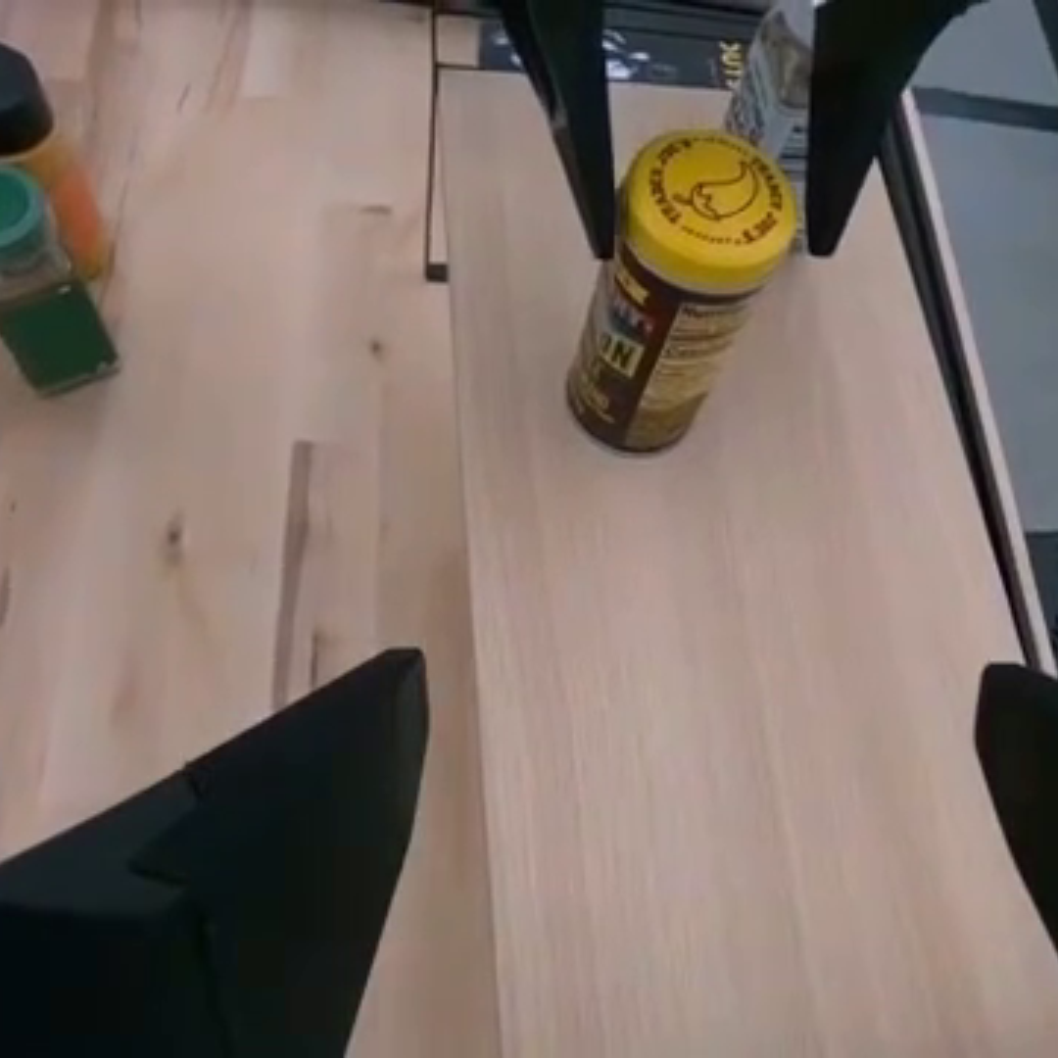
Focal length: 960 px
Suppose someone pokes the lid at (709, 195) so it slides left in the picture; does it go away from the centre or toward the centre of the frame?
1) toward the centre
2) away from the centre
=> 1)
The lid would vanish from the frame earliest under a pan in which direction, right or left?
1) right
2) left
=> 2)
